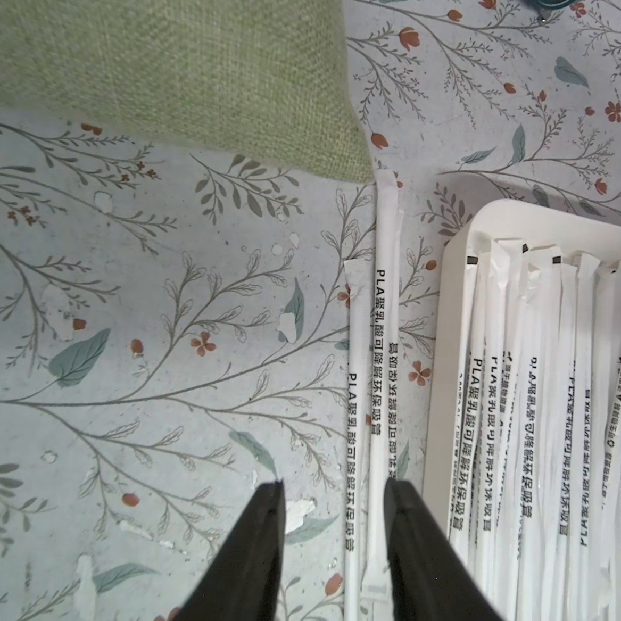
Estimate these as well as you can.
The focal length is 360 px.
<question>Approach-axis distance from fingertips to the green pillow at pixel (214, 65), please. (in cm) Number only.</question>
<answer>7.5</answer>
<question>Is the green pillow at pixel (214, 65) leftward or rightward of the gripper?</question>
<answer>left</answer>
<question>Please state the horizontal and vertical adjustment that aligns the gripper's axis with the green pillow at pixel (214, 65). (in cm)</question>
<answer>4.2 to the left / 9.9 up</answer>
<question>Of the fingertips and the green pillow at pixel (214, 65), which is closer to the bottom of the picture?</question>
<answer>the fingertips</answer>
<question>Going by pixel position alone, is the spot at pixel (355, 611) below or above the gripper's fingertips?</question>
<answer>below</answer>
